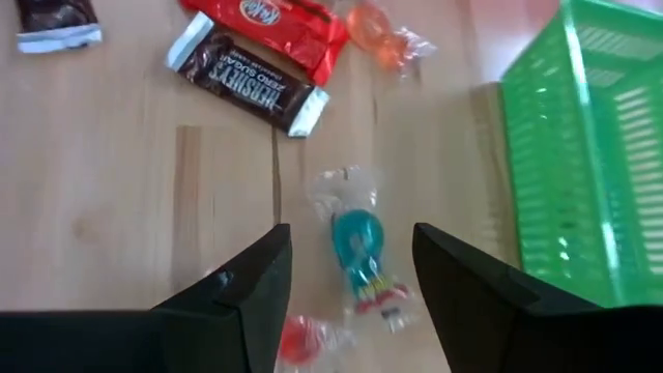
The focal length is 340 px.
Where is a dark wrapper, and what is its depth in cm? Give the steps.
Location: (220, 66)
Edges: (180, 37), (315, 124)
Size in the image = √((315 - 180)² + (124 - 37)²) = 161 px
True size ≈ 7.4 cm
Distance = focal length × true size / size in the image = 340 × 7.4 / 161 = 15.6 cm
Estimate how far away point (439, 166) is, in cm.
18.8
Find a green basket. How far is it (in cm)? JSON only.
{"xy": [565, 105], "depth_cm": 15.5}
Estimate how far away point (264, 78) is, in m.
0.164
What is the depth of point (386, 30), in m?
0.195
